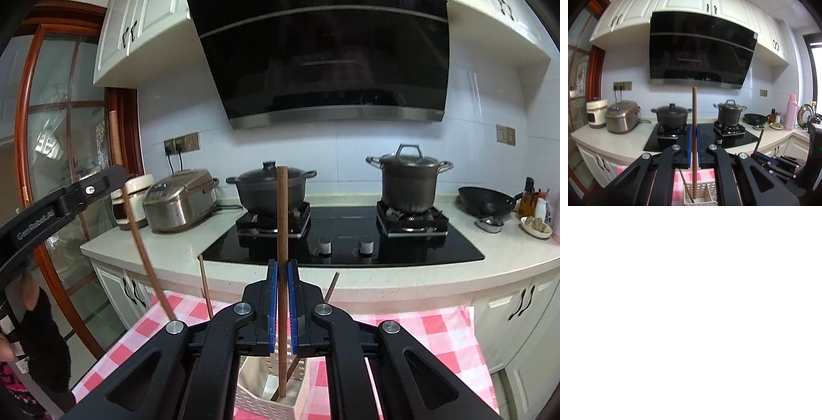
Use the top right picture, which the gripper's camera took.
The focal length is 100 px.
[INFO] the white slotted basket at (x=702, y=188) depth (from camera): 23.6 cm
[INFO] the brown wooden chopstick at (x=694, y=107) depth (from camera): 14.9 cm
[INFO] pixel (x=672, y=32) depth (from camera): 55.7 cm
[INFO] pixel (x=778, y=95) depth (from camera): 103.9 cm
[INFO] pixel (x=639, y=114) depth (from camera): 90.5 cm
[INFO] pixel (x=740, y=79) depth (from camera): 88.9 cm
